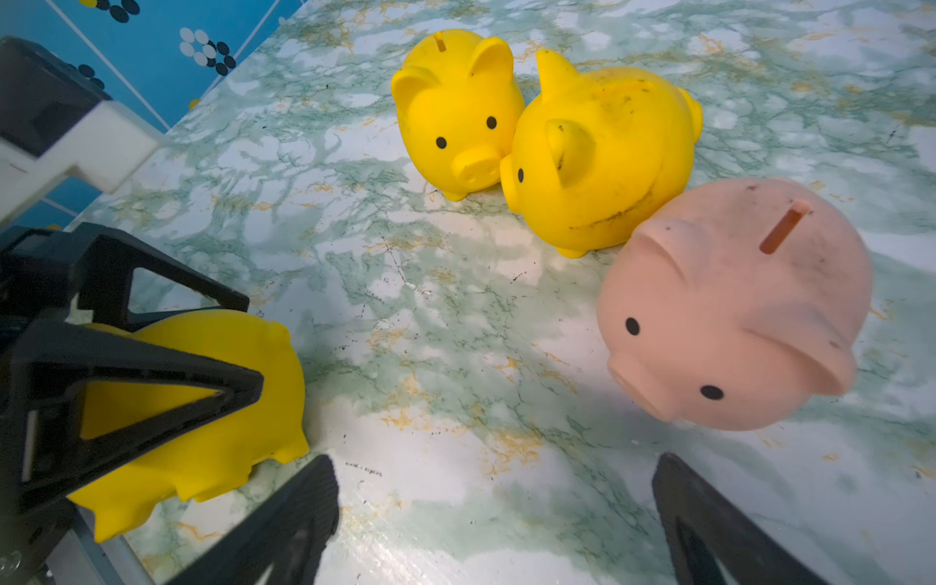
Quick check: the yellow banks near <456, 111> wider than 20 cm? Nope
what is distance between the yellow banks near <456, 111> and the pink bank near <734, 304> Approximately 18.7 cm
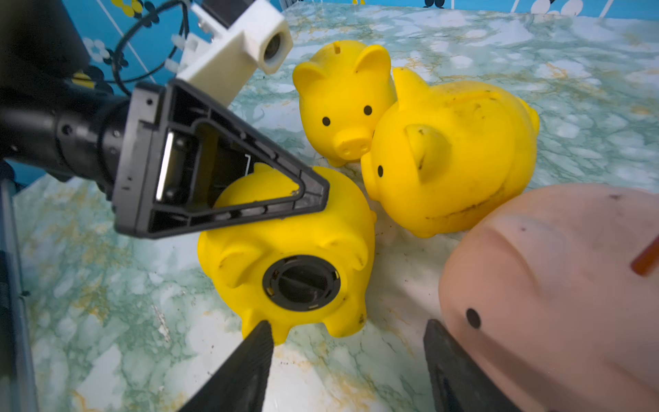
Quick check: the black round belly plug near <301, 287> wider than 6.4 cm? Nope
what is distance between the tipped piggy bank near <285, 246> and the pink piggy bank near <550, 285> Approximately 10.8 cm
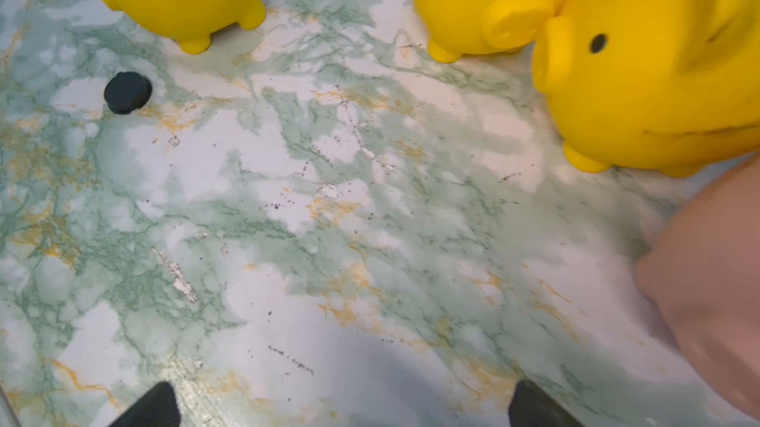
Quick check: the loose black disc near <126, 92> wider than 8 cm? Nope
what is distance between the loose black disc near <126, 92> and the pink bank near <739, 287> Approximately 34.9 cm
